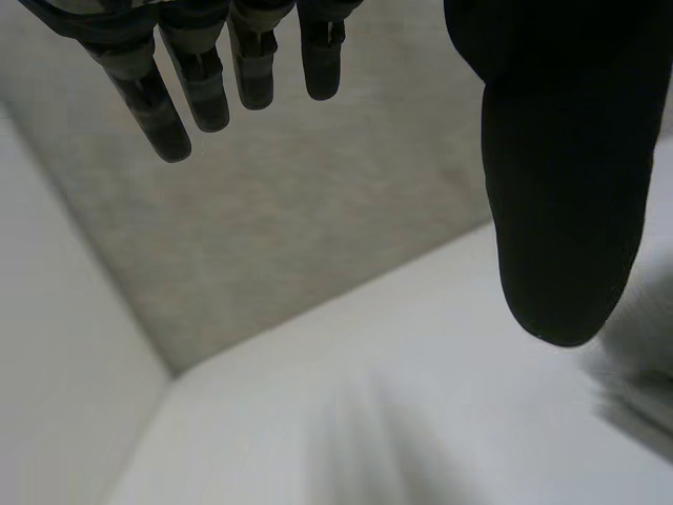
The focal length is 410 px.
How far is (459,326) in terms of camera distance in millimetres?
456

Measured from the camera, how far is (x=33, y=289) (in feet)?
1.70

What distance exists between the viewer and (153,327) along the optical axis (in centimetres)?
71.7

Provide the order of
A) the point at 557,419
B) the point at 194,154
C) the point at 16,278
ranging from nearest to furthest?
the point at 557,419
the point at 16,278
the point at 194,154

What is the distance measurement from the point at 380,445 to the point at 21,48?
74.2 centimetres

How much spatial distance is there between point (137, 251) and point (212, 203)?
15.2cm

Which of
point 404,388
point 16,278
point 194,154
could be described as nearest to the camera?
point 404,388

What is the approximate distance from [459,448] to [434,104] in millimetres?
545

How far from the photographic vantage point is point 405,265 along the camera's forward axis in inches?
28.54

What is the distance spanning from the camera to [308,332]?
636mm

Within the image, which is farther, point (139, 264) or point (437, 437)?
point (139, 264)

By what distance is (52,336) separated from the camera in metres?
0.51

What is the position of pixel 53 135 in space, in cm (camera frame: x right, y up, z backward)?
(-44.6, 18.9, -64.1)

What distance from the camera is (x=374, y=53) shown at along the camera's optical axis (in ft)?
2.14

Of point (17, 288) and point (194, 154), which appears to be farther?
point (194, 154)

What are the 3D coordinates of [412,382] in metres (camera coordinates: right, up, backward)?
(0.073, -0.124, -0.402)

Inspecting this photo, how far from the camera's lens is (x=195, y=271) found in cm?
70.2

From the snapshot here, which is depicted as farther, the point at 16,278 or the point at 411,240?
the point at 411,240

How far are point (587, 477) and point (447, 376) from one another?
0.497ft

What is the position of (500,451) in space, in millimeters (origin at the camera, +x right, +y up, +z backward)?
(114, -137, -286)

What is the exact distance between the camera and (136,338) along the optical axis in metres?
0.68

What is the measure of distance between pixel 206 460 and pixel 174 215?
397 millimetres

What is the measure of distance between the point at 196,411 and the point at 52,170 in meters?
0.45
